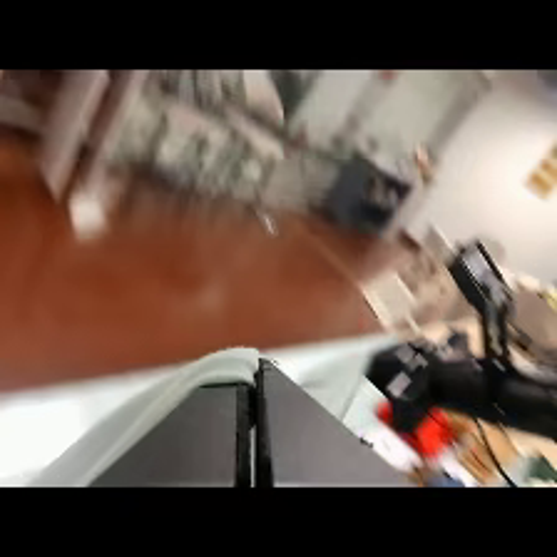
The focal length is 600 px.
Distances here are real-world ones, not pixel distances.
spatial distance pixel [461, 463] to pixel [95, 411]: 98 cm
dist pixel [423, 453] to pixel [374, 426]: 14 cm
distance from camera to pixel [458, 463]: 150 cm
camera range to pixel [379, 426]: 146 cm
distance to pixel [374, 426] minus distance to pixel [95, 411]: 50 cm
